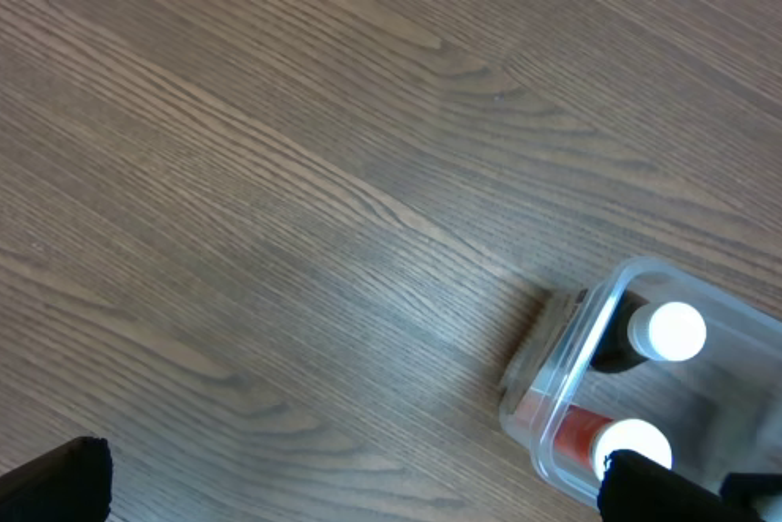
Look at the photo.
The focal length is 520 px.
How much farther forward along the approach axis is the container at x=751, y=405 than the fingertips, in metres? Number only.
0.225
What is the lateral distance, with direction, from the gripper tips to the container at x=751, y=405, in metres? Number only. Use signs: + is right.
0.290
